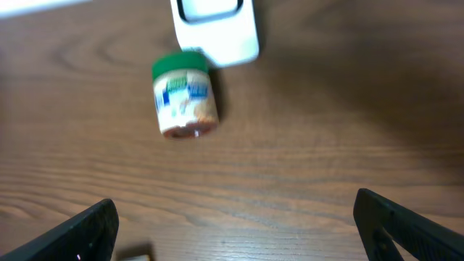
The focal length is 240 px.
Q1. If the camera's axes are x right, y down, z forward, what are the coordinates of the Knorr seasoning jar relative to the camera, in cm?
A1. (-4.7, -3.3, 24.6)

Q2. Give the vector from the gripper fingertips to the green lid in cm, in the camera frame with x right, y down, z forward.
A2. (-5.0, -11.1, 16.4)

